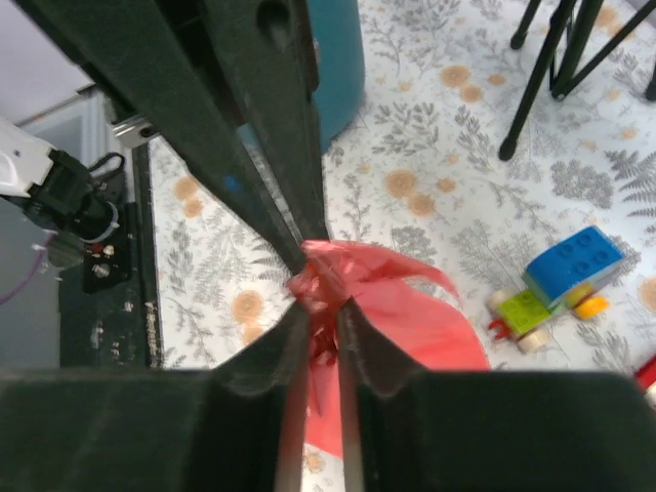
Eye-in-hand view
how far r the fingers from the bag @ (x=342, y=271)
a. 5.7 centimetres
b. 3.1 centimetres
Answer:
b
